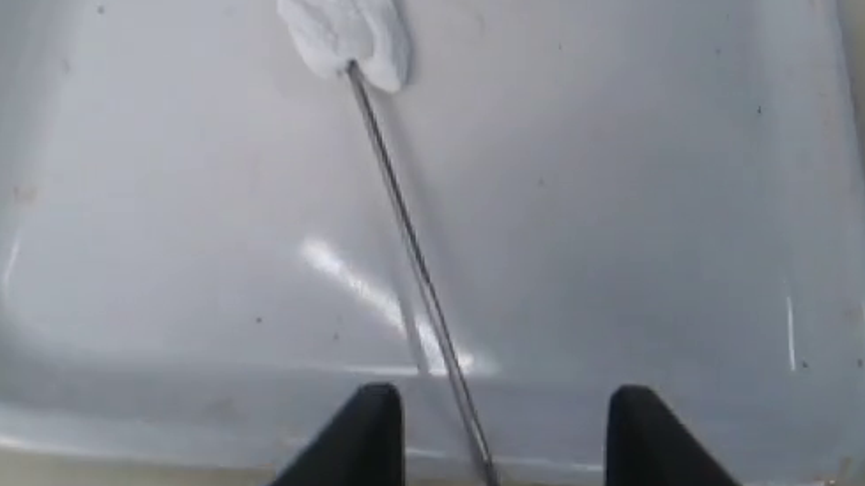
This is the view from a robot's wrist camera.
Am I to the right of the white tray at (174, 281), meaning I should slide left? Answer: Yes
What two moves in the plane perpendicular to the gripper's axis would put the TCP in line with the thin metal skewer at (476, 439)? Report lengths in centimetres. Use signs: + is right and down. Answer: (-0.6, 2.4)
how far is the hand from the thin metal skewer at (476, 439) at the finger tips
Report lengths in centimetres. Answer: 4.4
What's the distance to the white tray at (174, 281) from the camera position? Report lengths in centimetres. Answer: 16.1
